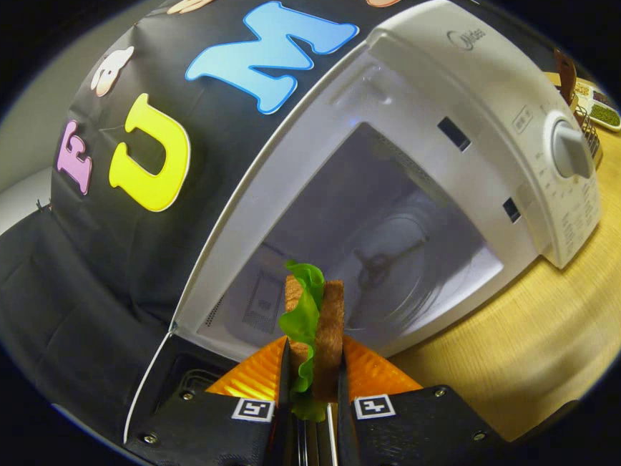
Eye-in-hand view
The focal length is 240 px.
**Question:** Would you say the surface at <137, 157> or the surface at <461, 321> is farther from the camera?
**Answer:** the surface at <137, 157>

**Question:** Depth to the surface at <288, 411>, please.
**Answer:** 62 mm

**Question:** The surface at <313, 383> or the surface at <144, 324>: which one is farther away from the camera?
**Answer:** the surface at <144, 324>

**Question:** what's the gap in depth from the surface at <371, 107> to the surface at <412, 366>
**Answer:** 108 mm

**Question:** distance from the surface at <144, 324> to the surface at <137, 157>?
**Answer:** 751 mm

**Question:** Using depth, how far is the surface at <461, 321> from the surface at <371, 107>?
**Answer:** 230 mm

